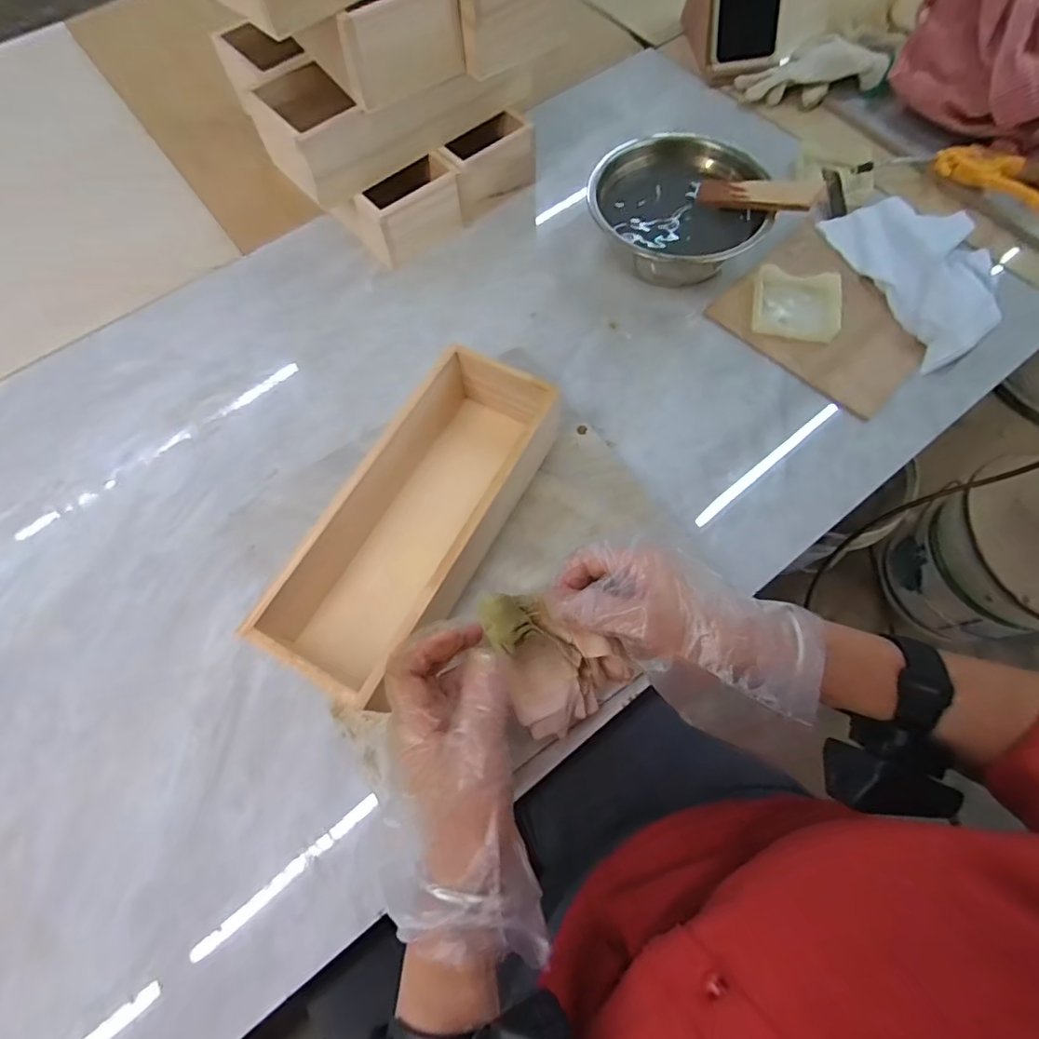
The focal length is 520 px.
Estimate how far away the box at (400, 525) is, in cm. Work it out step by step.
Endpoints: (527, 373), (307, 678)
True size ≈ 28.8 cm
Apparent size = √((527 - 307)² + (678 - 373)²) = 376 px
Depth = focal length × true size / apparent size = 520 × 28.8 / 376 = 39.8 cm
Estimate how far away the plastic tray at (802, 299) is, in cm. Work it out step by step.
Endpoints: (752, 303), (842, 303)
True size ≈ 8.6 cm
Apparent size = 842 - 752 = 90 px
Depth = focal length × true size / apparent size = 520 × 8.6 / 90 = 49.7 cm
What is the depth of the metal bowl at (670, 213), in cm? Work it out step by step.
Endpoints: (590, 212), (773, 212)
True size ≈ 18.2 cm
Apparent size = 773 - 590 = 183 px
Depth = focal length × true size / apparent size = 520 × 18.2 / 183 = 51.7 cm
